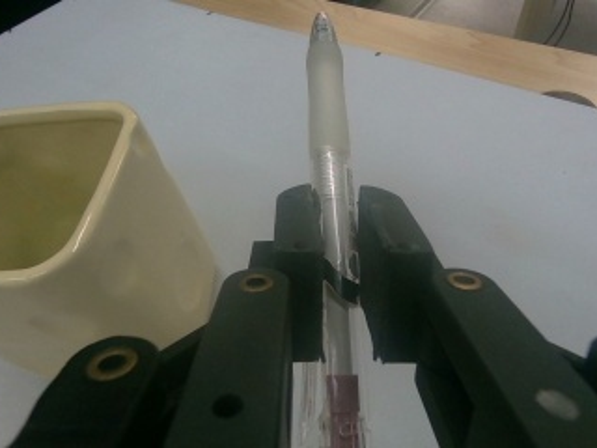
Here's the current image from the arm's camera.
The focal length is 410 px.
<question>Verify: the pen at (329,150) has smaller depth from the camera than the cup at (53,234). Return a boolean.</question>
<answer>true</answer>
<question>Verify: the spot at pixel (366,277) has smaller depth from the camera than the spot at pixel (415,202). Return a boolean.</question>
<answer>true</answer>
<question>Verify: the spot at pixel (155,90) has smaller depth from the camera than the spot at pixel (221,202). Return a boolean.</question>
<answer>false</answer>
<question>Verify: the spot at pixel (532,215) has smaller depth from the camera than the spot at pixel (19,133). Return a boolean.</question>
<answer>false</answer>
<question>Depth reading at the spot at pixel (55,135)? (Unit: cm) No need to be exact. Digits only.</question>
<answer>17</answer>
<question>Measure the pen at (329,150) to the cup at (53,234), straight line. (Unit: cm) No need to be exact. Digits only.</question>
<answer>17</answer>
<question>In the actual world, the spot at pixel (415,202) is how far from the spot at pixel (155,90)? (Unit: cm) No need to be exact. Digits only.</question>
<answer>24</answer>
